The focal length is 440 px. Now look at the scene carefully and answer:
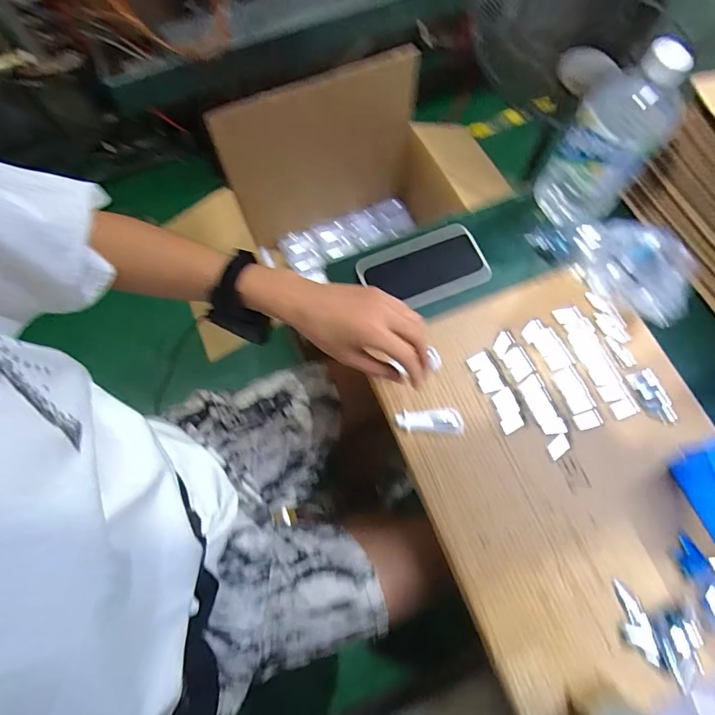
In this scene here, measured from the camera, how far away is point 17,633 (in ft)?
0.80

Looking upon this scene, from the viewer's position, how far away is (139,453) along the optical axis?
1.341 ft

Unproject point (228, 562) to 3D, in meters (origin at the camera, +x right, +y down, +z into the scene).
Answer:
(-0.162, 0.257, 0.546)

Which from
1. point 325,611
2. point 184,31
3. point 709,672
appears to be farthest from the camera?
point 184,31

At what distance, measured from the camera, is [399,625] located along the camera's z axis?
1.03 meters

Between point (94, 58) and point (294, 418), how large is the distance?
4.013 ft

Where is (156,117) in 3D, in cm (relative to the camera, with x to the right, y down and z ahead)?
(-64.6, -76.9, 139.7)

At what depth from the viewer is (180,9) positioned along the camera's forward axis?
1.23m

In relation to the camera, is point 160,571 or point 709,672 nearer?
point 160,571

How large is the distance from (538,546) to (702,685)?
0.620 feet

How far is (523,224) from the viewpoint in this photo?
24.00 inches

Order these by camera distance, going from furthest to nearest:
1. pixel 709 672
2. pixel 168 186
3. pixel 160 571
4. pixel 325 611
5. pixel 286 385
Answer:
pixel 168 186, pixel 286 385, pixel 325 611, pixel 709 672, pixel 160 571

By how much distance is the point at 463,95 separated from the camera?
152.3 centimetres

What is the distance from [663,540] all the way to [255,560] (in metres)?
0.49

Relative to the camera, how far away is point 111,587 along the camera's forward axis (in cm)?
30.8

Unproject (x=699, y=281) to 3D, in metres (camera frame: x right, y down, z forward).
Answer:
(0.439, -0.098, 0.559)

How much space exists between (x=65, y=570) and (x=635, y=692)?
53.0 cm

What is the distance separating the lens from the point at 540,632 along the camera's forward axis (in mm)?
458

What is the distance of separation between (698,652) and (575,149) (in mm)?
560

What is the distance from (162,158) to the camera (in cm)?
154.0

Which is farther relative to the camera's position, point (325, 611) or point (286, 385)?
point (286, 385)

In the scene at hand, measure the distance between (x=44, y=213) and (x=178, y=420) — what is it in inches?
14.88
